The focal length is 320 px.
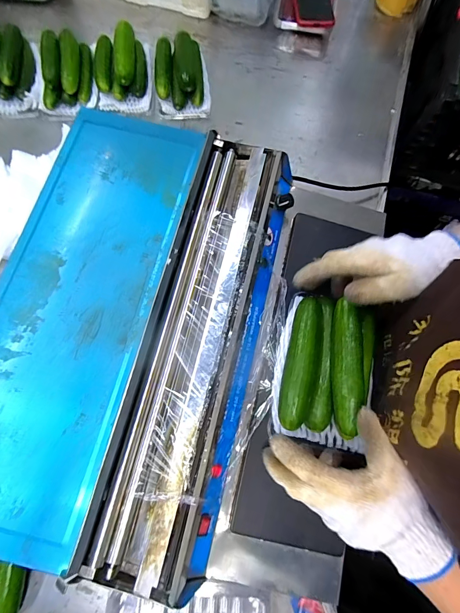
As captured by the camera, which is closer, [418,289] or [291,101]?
[418,289]

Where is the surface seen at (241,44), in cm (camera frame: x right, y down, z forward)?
(2.4, -56.0, 69.3)

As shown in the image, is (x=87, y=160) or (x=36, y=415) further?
(x=87, y=160)

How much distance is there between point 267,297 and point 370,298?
0.387ft

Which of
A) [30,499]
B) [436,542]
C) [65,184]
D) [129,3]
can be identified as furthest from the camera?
[129,3]

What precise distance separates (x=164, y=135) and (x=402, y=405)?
1.341ft

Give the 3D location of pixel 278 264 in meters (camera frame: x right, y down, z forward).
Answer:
(0.066, -0.056, 0.435)

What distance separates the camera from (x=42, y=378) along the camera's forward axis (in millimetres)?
323

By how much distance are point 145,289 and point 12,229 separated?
0.278 meters

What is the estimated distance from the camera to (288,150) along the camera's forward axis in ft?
2.042

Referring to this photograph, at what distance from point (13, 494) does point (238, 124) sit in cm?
66.5

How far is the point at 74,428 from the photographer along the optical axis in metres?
0.314

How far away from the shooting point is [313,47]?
2.342 feet

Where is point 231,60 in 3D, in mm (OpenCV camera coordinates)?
(3, -516, 680)

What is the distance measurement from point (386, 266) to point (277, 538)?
0.307 meters

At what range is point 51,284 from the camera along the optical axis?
1.152 feet

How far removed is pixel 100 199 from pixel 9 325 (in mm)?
171

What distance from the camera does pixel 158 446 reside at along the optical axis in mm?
308

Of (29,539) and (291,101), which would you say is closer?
(29,539)

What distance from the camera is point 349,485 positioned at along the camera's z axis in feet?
0.925

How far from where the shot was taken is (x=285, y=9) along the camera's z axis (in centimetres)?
68.9

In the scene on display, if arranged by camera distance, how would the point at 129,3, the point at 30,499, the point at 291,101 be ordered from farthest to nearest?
the point at 129,3 > the point at 291,101 > the point at 30,499

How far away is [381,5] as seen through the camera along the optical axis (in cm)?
71.0
